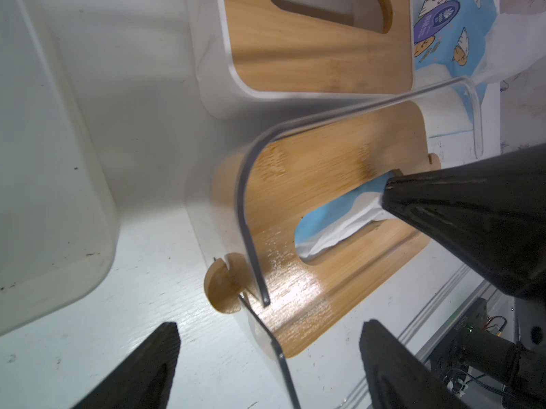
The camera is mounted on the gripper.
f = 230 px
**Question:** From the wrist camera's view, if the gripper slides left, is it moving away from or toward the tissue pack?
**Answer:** away from

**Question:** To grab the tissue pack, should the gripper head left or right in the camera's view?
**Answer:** right

